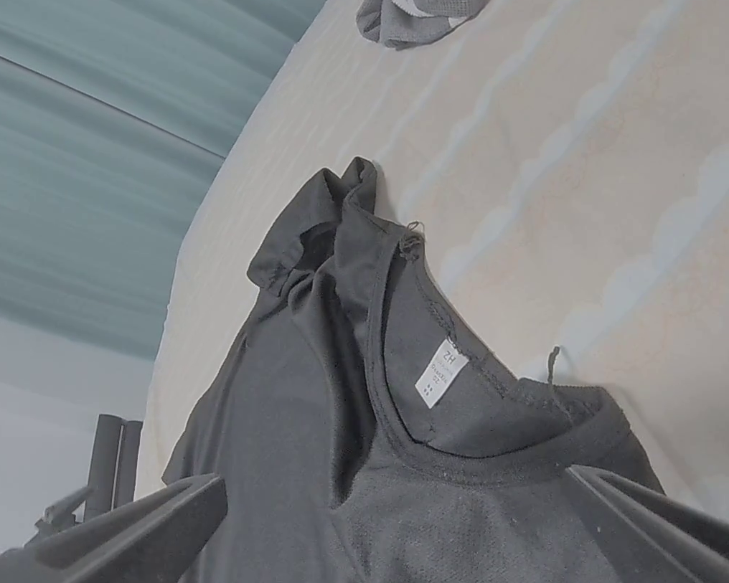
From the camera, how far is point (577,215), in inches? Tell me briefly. Roughly 5.8 inches.
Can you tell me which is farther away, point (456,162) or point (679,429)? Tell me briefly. It would be point (456,162).
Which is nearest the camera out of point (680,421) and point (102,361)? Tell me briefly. Point (680,421) is closer.
